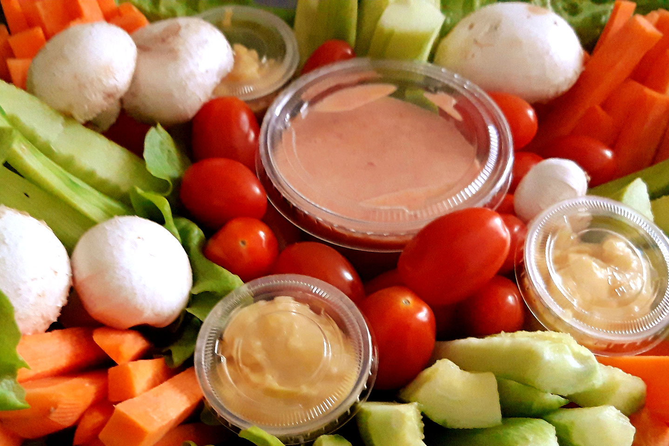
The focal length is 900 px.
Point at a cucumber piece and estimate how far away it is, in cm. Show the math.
Pixel: (527, 359)
Edge pixels: (435, 348), (596, 369)
Apparent size = sqrt((596 - 435)^2 + (369 - 348)^2) = 162 px
True size ≈ 5.0 cm
Distance = focal length * true size / apparent size = 900 * 5.0 / 162 = 27.8 cm
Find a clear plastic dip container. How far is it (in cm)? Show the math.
Pixel: (381, 150)
Edge pixels: (259, 160), (511, 141)
Apparent size = sqrt((511 - 259)^2 + (160 - 141)^2) = 253 px
True size ≈ 9.9 cm
Distance = focal length * true size / apparent size = 900 * 9.9 / 253 = 35.2 cm
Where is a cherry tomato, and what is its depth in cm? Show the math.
Pixel: (455, 255)
Edge pixels: (407, 286), (504, 223)
Apparent size = sqrt((504 - 407)^2 + (286 - 223)^2) = 116 px
True size ≈ 3.9 cm
Distance = focal length * true size / apparent size = 900 * 3.9 / 116 = 30.3 cm
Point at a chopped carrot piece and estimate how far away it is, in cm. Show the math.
Pixel: (598, 79)
Edge pixels: (533, 147), (649, 23)
Apparent size = sqrt((649 - 533)^2 + (147 - 23)^2) = 170 px
True size ≈ 7.1 cm
Distance = focal length * true size / apparent size = 900 * 7.1 / 170 = 37.6 cm
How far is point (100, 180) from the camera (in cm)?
32.6
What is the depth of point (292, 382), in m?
0.291
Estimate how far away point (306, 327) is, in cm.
29.7
